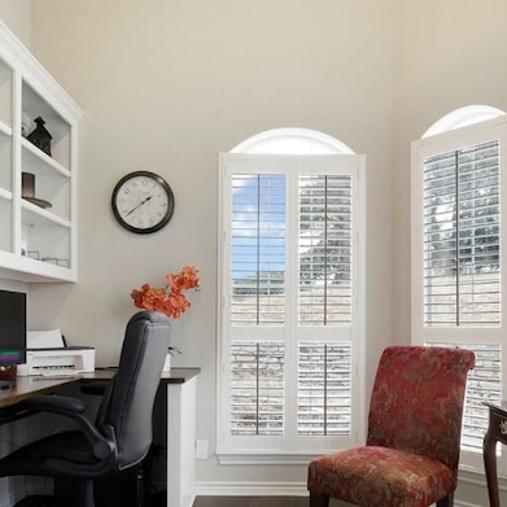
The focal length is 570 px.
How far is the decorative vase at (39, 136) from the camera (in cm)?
342.0
